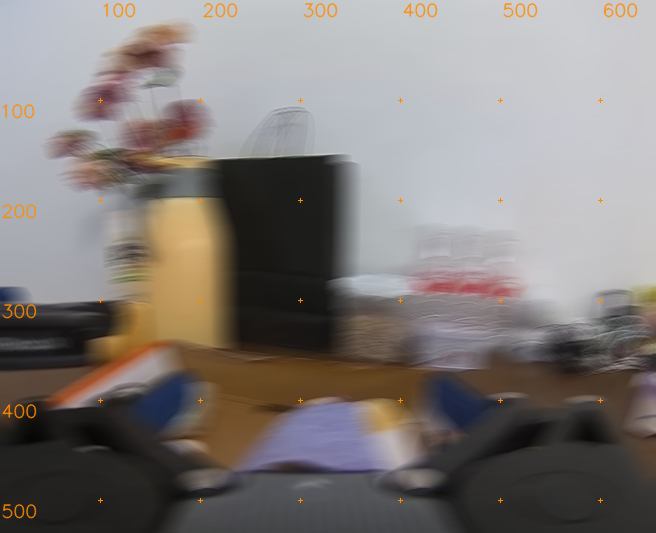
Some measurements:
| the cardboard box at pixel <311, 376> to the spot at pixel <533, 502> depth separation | 345 mm |
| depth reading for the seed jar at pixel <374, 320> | 561 mm |
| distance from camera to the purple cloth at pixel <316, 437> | 246 mm |
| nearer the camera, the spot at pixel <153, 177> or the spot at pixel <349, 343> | the spot at pixel <153, 177> |
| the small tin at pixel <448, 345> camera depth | 541 mm |
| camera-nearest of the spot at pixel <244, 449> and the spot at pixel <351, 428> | the spot at pixel <351, 428> |
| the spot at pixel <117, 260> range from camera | 586 mm |
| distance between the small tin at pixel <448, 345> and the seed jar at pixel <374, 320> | 126 mm |
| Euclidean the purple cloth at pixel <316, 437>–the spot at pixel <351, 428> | 31 mm |
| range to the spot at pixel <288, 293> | 607 mm |
